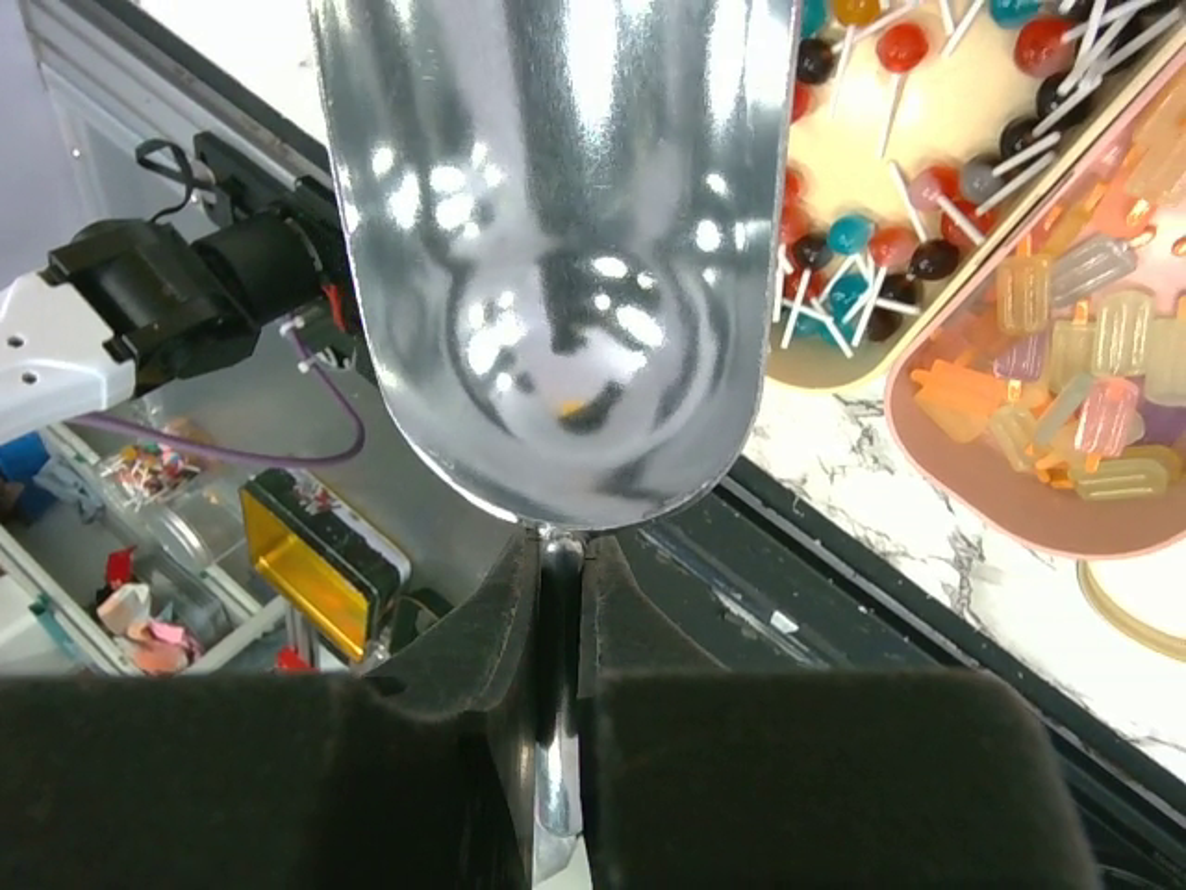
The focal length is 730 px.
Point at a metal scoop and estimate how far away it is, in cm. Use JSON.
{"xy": [558, 167], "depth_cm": 8.4}
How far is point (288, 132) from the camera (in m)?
0.436
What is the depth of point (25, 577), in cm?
185.8
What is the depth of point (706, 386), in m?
0.099
